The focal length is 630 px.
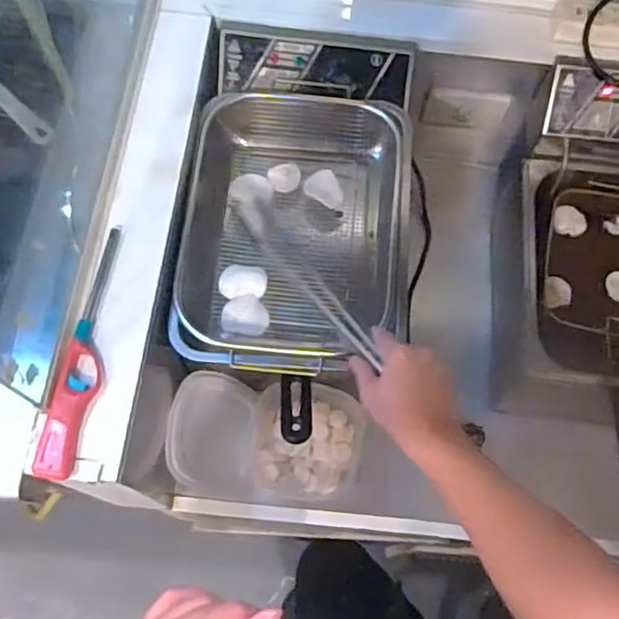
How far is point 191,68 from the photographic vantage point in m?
0.797

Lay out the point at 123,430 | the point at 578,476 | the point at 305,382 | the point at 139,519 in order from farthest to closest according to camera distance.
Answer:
the point at 139,519
the point at 578,476
the point at 305,382
the point at 123,430

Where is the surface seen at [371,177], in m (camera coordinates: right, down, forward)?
(0.082, -0.170, 0.825)

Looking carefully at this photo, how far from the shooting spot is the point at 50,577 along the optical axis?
4.308 feet

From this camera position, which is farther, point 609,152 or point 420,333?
point 420,333

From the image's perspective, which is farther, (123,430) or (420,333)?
(420,333)

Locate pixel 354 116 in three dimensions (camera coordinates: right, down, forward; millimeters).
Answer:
(59, -242, 810)

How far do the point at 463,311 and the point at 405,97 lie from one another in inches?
12.90

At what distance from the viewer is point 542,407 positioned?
36.43 inches

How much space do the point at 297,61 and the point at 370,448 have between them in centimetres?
51.8

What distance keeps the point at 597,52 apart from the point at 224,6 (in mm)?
482

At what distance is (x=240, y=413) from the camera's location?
32.86 inches

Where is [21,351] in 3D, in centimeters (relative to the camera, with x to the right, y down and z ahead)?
(-30.4, 4.6, 67.1)

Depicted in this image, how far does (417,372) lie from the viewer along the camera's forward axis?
21.67 inches

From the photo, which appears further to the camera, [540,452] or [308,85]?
[540,452]

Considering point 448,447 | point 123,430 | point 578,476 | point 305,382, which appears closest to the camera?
point 448,447

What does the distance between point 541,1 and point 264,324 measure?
525 mm

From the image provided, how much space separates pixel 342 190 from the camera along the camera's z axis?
0.814 m

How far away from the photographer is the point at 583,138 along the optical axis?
2.773ft

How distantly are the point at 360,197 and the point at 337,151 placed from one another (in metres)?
0.067

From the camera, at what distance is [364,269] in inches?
30.85

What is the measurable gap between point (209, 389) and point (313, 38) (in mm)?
472

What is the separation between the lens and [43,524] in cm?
130.8
